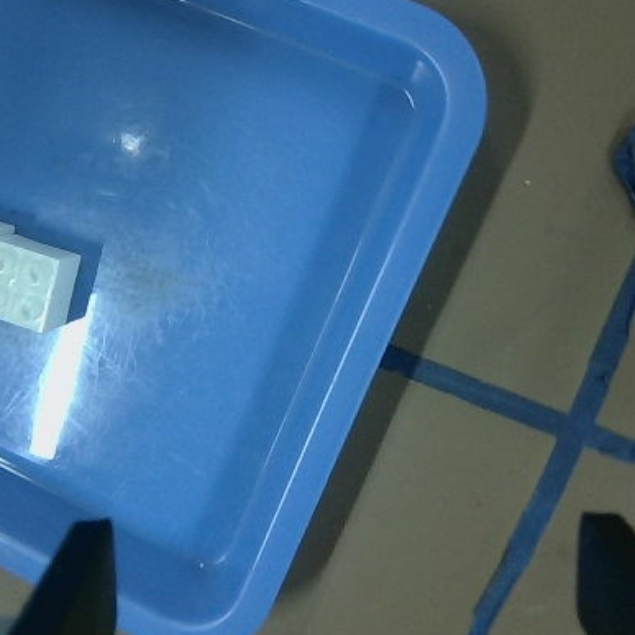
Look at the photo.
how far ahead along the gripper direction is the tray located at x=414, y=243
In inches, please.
~4.3 in
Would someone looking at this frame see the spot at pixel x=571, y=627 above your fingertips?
no
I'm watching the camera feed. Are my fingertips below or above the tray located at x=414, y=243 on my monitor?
below
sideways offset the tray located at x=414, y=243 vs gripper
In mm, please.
right 32 mm
